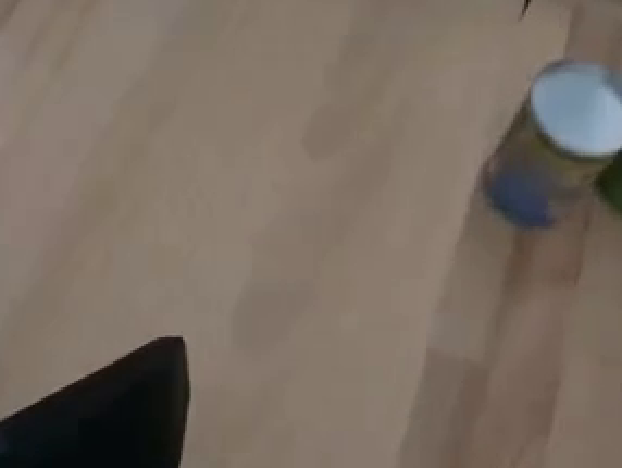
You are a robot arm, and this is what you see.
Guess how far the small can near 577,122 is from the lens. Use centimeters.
about 40.7 cm
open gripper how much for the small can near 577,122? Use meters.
about 0.057 m
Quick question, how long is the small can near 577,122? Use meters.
about 0.112 m
